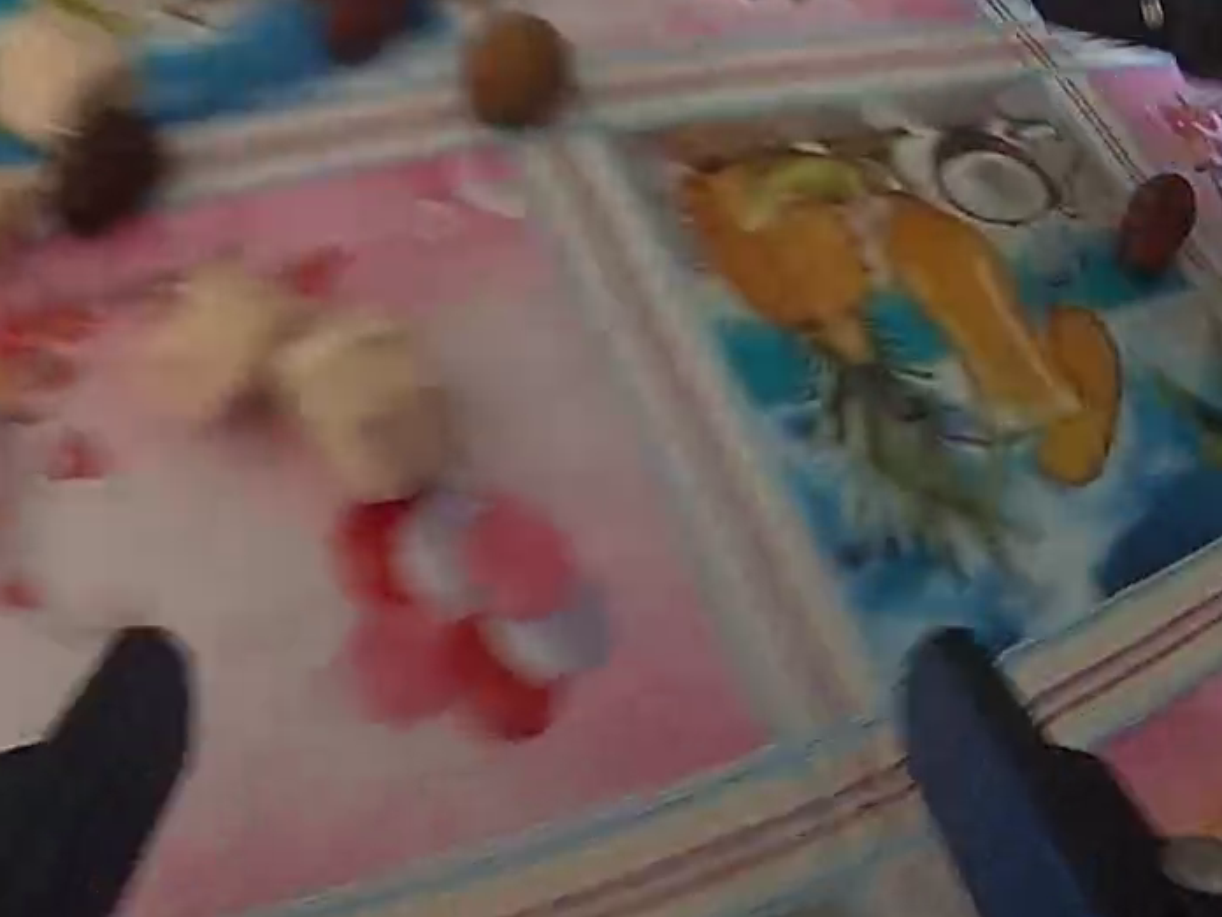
> Point to a round brown fruit, then give the depth in cm. Answer 'None' if you can't see it.
(515, 69), 20.2 centimetres
> Locate a small dark red fruit with one point. Answer 'None' if you can't see it.
(1156, 222)
